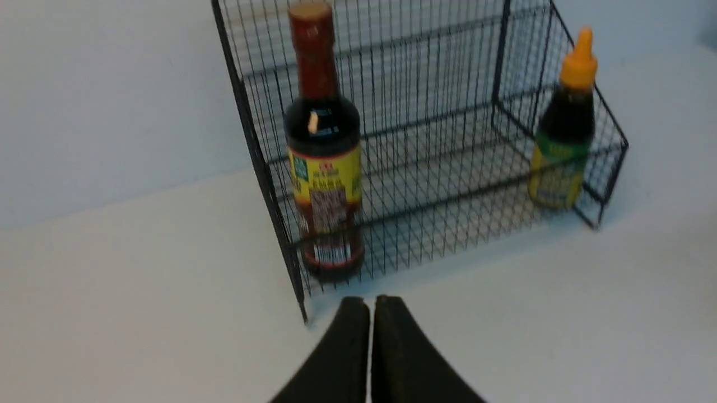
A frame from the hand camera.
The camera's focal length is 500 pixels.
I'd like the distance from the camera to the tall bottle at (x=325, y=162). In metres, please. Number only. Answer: 0.415
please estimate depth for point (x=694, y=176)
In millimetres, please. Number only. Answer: 663
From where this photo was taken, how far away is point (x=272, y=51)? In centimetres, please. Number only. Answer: 61.5
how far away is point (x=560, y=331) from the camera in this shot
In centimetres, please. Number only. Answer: 50.0
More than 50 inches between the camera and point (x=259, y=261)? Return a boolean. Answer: False
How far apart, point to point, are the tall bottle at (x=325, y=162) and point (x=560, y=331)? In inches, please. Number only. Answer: 11.4
